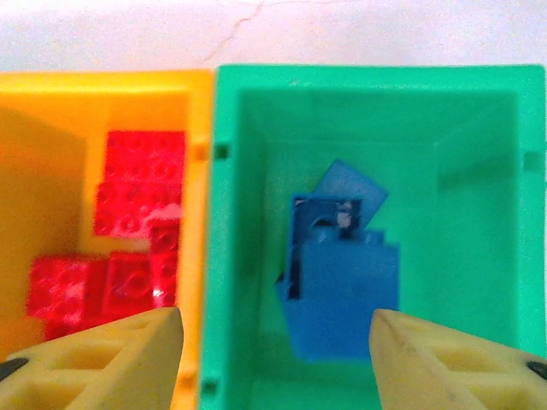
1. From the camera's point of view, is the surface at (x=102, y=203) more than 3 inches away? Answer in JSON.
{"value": true}
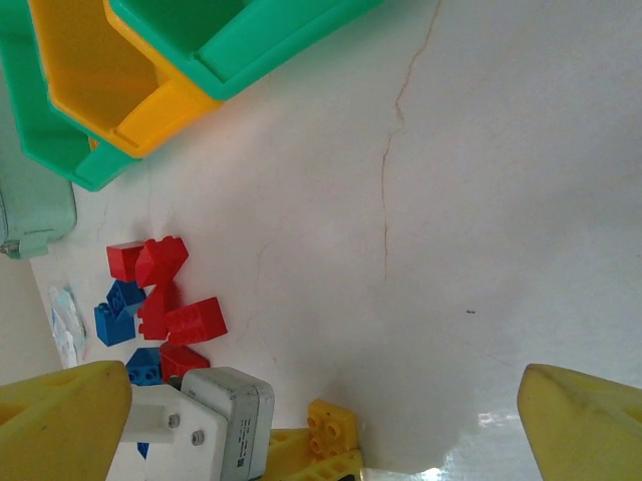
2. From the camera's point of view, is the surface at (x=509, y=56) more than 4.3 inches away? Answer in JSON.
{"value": true}
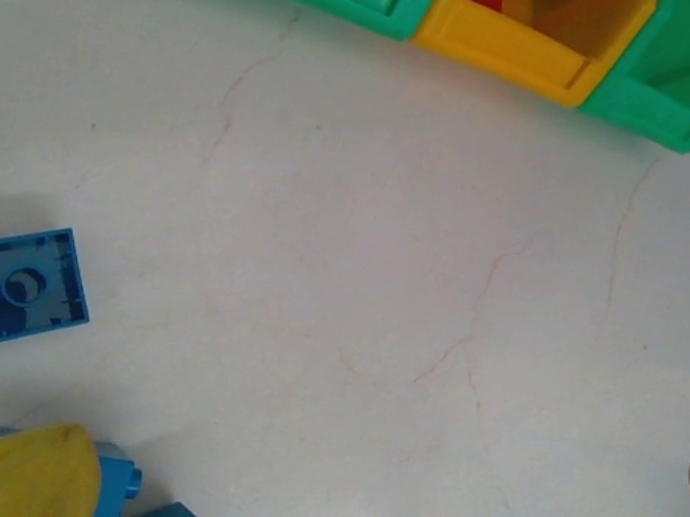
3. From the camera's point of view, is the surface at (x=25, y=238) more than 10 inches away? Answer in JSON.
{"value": false}
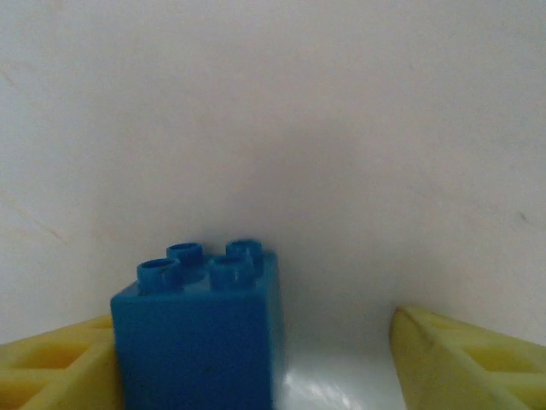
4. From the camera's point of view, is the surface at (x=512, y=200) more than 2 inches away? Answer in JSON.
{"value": true}
